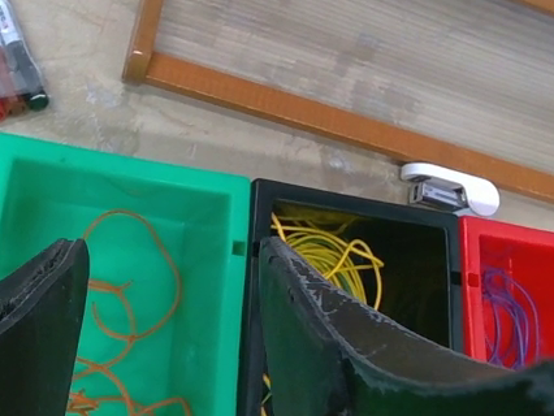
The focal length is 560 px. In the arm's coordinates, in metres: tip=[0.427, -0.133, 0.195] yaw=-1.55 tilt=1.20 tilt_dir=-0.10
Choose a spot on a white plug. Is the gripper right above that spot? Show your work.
White plug: pixel (450, 190)
Spot straight below the gripper: (91, 307)
Offset right in the image ≈ 0.234 m
Offset up in the image ≈ 0.081 m
Image right, in the arm's axes = (cos(yaw), sin(yaw)) = (cos(-1.55), sin(-1.55)) = (0.021, -1.000)
Image up, in the arm's axes = (-sin(yaw), cos(yaw)) = (1.000, 0.021)
Move = offset right * image right + offset up * image up = 0.234 * (0.021, -1.000) + 0.081 * (1.000, 0.021) = (0.086, -0.232) m
New position = tip + move = (0.427, -0.133) + (0.086, -0.232) = (0.513, -0.365) m
Distance to move = sqrt(0.086^2 + (-0.232)^2) = 0.247 m
Lined up (within 0.02 m)? 0.247 >= 0.02, so no
